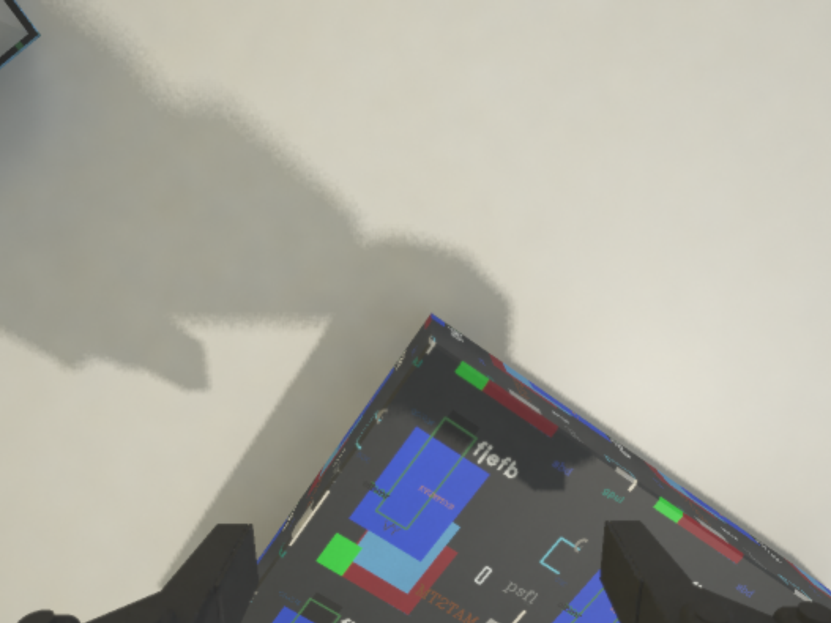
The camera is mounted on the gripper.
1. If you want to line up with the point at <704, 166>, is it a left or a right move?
right
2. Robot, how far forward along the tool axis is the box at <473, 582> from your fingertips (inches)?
around 0.9in
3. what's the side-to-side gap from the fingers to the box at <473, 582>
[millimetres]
11mm to the right
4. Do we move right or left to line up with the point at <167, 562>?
left
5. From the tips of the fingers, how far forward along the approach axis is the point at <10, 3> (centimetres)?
around 6.3cm
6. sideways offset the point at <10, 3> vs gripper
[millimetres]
102mm to the left
